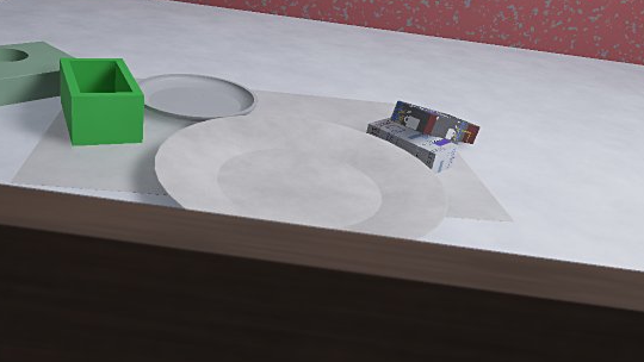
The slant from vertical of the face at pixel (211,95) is 89°.
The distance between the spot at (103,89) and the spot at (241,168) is 209 millimetres.
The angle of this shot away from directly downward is 64°.
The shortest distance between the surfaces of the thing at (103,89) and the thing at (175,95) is 9 millimetres.
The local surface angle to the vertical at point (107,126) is 0°.
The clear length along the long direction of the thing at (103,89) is 100 millimetres.
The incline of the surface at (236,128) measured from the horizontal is 16°.
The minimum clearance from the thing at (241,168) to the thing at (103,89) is 34 millimetres.
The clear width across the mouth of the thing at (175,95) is 136 millimetres.
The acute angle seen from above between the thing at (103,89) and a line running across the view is 63°.
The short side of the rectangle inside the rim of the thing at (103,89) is 48 millimetres.
